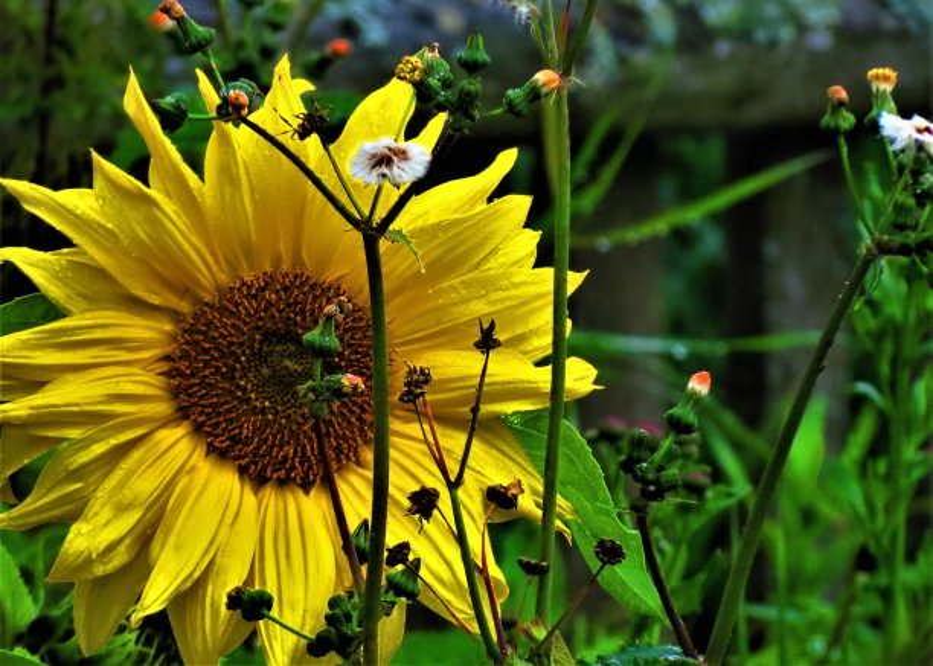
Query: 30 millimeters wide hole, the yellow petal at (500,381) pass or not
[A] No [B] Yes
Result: [B] Yes
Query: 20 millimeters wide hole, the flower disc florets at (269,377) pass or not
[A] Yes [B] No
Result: [B] No
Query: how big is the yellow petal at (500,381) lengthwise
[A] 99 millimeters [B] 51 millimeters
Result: [B] 51 millimeters
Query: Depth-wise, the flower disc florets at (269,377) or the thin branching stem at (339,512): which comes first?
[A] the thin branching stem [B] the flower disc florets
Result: [A] the thin branching stem
